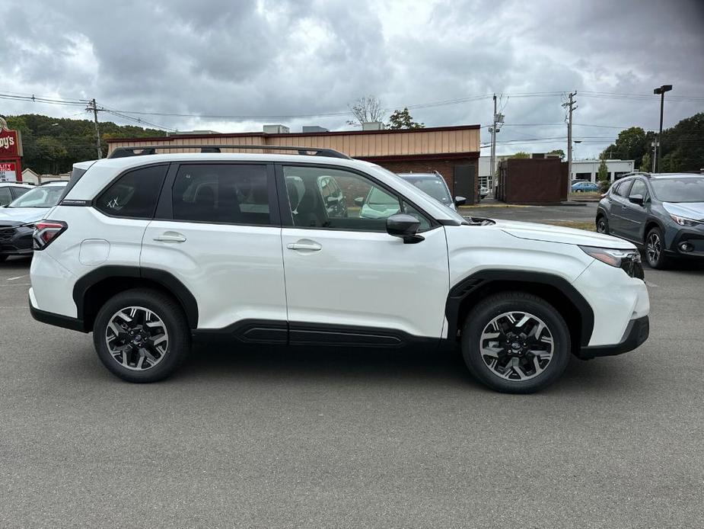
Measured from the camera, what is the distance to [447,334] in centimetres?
420

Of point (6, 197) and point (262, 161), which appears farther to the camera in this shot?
point (6, 197)

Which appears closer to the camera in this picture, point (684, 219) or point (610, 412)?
point (610, 412)

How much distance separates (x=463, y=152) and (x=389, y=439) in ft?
89.3

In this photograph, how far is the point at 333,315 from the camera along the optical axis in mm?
4238

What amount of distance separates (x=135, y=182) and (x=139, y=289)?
85 centimetres

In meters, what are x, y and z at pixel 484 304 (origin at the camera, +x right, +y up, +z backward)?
(0.97, -0.29, -4.16)

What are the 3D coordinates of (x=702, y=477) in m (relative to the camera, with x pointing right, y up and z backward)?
(1.89, -1.15, -3.06)

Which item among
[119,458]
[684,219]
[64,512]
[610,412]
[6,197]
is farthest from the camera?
[6,197]

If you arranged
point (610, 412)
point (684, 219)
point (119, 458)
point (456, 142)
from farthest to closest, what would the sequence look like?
point (456, 142) → point (684, 219) → point (610, 412) → point (119, 458)

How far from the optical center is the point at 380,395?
14.0ft

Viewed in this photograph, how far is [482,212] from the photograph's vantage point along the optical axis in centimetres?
2655

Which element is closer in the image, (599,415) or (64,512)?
(64,512)

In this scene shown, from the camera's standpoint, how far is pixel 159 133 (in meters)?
45.8

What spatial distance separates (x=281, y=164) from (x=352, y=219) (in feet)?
2.32

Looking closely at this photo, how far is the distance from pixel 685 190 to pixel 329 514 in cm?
983

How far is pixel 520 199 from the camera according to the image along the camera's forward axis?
114 feet

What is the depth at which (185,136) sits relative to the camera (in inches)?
1200

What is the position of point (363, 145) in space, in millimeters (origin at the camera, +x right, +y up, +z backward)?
(604, 6306, -30047)

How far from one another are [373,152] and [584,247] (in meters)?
26.5

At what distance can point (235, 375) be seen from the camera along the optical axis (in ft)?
15.6

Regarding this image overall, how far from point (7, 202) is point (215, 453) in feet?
41.3

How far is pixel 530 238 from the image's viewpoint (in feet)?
13.5
